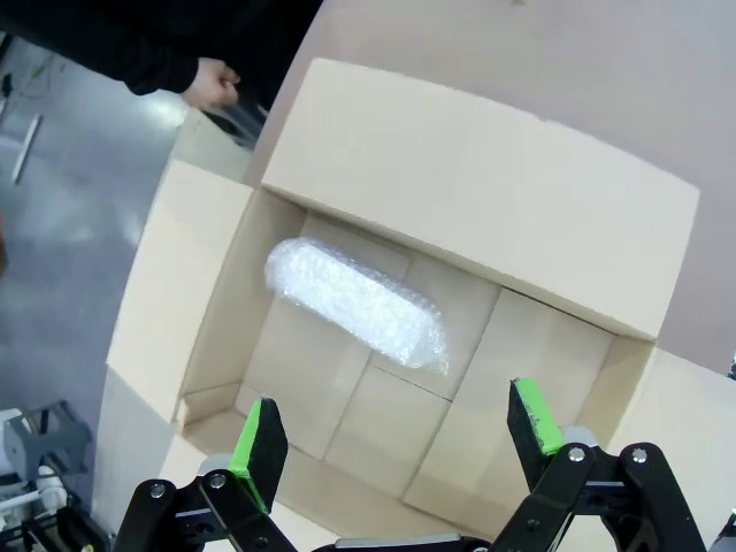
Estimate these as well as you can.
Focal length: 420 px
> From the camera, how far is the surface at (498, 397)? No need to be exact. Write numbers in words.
thirty-eight centimetres
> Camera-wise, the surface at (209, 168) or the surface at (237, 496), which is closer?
the surface at (237, 496)
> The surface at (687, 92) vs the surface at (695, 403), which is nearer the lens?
the surface at (695, 403)
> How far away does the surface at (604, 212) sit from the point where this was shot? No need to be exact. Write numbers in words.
twenty-six centimetres
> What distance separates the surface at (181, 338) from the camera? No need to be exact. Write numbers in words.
thirty-six centimetres
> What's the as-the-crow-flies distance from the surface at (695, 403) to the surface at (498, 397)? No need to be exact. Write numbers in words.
nineteen centimetres
